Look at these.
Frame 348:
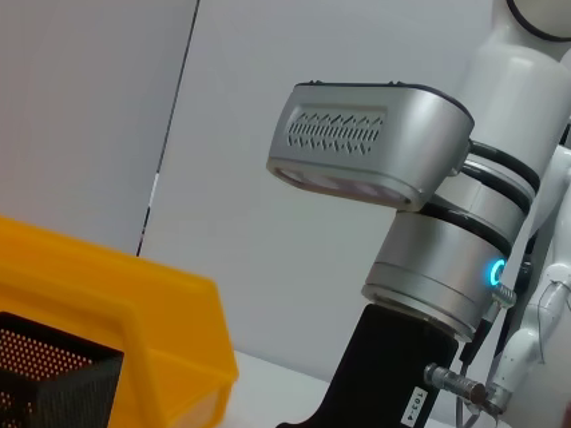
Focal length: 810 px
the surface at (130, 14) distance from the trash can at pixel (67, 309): 40.2 cm.
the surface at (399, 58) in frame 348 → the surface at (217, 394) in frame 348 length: 43.1 cm.
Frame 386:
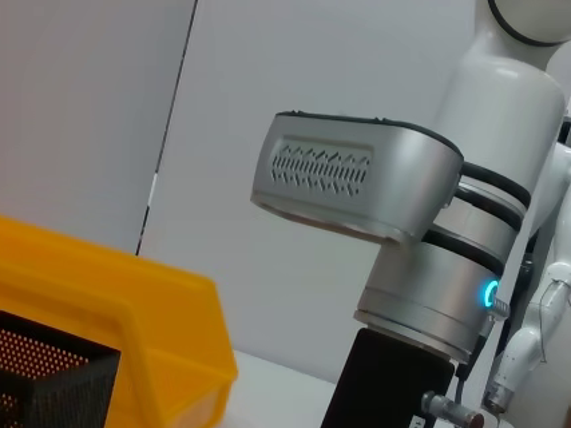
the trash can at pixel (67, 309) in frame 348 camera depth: 45.8 cm.
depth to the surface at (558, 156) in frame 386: 224.8 cm.
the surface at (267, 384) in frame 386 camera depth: 77.5 cm.
